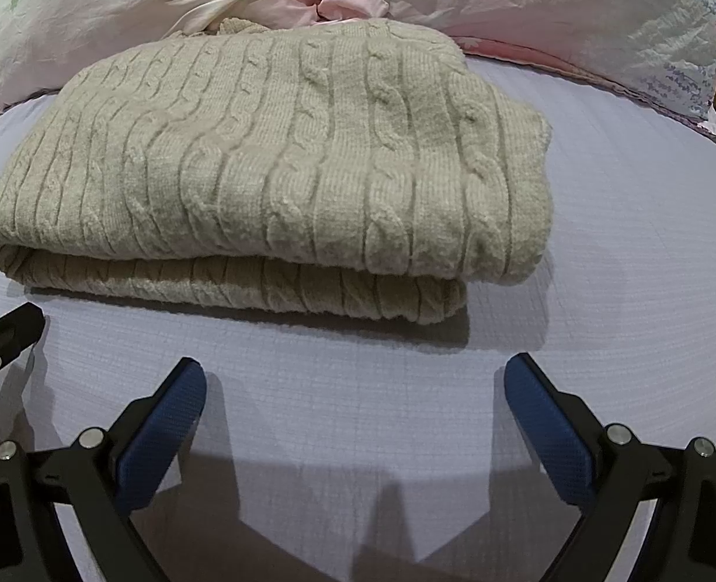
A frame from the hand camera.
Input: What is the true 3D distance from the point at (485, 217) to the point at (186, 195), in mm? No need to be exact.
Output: 82
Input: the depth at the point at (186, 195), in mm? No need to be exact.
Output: 92
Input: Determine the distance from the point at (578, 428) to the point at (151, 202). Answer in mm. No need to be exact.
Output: 134
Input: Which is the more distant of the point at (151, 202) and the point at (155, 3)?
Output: point at (155, 3)
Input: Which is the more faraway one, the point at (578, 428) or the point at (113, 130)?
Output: point at (113, 130)
